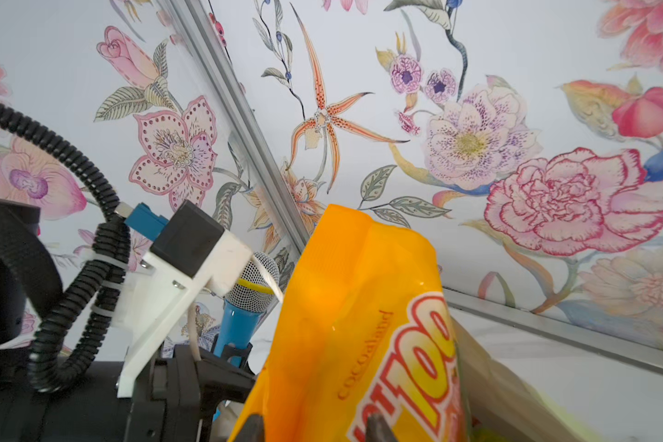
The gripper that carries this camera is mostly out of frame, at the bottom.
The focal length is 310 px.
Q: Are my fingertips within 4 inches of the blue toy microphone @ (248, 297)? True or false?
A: false
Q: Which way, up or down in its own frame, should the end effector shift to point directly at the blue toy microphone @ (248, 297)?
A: down
